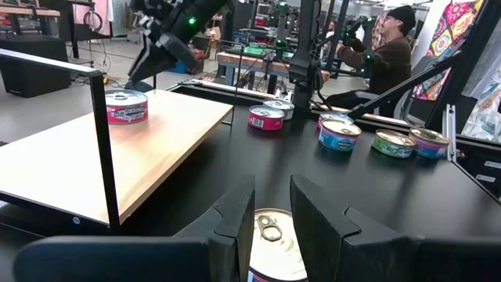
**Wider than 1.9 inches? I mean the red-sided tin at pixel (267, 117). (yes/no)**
Yes

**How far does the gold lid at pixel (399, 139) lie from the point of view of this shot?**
23.2 inches

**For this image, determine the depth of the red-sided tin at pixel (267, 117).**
23.3 inches

